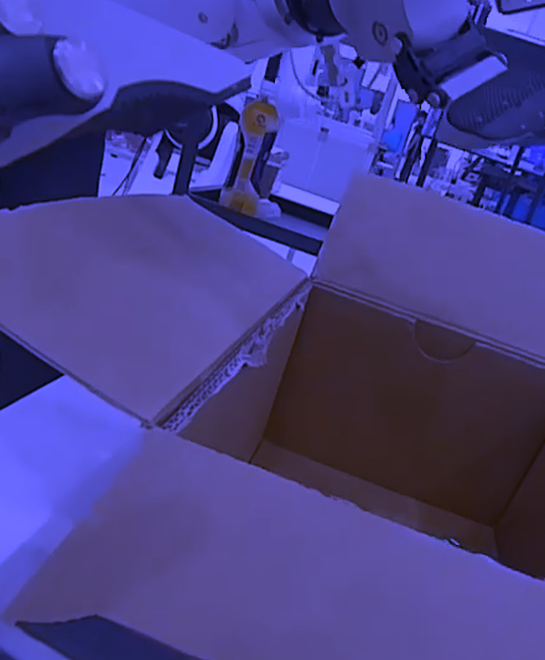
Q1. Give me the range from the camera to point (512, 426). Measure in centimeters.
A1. about 47.1 cm

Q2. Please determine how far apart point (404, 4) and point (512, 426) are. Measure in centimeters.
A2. about 31.5 cm

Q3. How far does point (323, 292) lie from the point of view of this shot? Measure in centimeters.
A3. about 48.4 cm

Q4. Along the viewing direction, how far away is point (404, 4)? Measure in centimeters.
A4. about 30.3 cm

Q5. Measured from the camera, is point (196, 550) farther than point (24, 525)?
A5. nope

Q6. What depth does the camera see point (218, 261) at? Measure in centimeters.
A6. about 39.4 cm

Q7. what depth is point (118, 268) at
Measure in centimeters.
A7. about 31.4 cm

